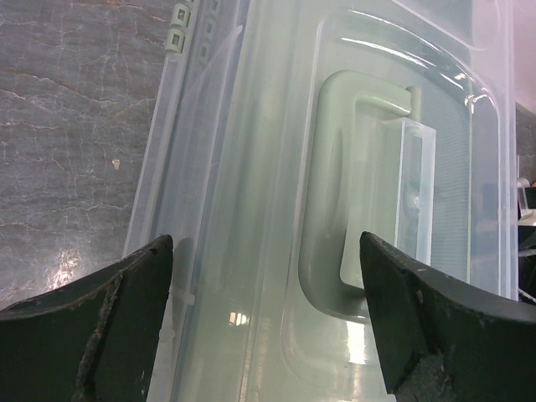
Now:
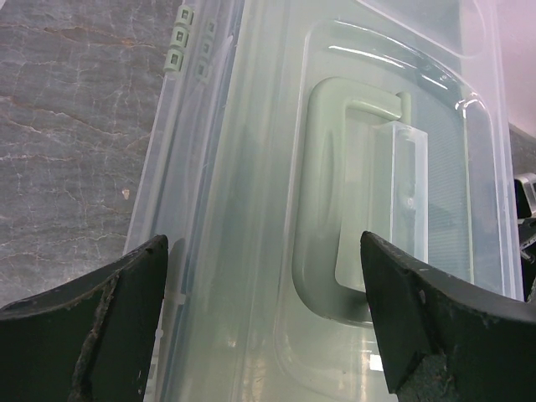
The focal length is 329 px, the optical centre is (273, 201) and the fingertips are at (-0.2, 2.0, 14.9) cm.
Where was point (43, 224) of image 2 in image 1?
[32, 193]
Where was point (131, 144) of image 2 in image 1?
[121, 112]
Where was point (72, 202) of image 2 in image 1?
[61, 171]
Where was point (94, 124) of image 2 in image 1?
[80, 90]
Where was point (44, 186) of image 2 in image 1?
[31, 155]
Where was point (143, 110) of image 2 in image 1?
[132, 76]
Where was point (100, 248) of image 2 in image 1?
[92, 218]
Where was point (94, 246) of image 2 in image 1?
[85, 217]
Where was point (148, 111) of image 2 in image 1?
[137, 78]
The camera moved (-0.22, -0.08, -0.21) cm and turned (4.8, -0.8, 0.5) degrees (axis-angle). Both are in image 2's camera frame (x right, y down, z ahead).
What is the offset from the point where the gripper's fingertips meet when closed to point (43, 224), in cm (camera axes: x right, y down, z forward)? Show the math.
Same point in image 1: (32, 193)
Lens distortion: small
With the camera's turn undone = (32, 193) rotated by (-4.8, 0.8, -0.5) degrees = (39, 223)
Parallax in x = 39 - 43 = -4 px, too small to triangulate
Depth by eye ≈ 26.6 cm
Right of the camera ≈ -18.8 cm
Down from the camera ≈ 1.8 cm
From the fingertips = (right, down, depth) - fingertips = (-18.8, 1.8, 26.6) - (-0.2, 2.0, 14.9) = (-18.6, -0.2, 11.7) cm
Would closing now pinch that exact spot? no
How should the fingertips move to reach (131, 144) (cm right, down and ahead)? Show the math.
Same point in image 1: (121, 112)
Lens distortion: small
With the camera's turn undone = (121, 112) rotated by (-4.8, 0.8, -0.5) degrees = (129, 143)
Parallax in x = 129 - 131 = -2 px, too small to triangulate
Depth by eye ≈ 30.7 cm
Right of the camera = (x - centre x) · depth / focal length = (131 - 273) · 30.7 / 329 = -13.3 cm
Down from the camera = (y - centre y) · depth / focal length = (144 - 201) · 30.7 / 329 = -5.3 cm
From the fingertips = (right, down, depth) - fingertips = (-13.3, -5.3, 30.7) - (-0.2, 2.0, 14.9) = (-13.1, -7.3, 15.8) cm
Would closing now pinch that exact spot? no
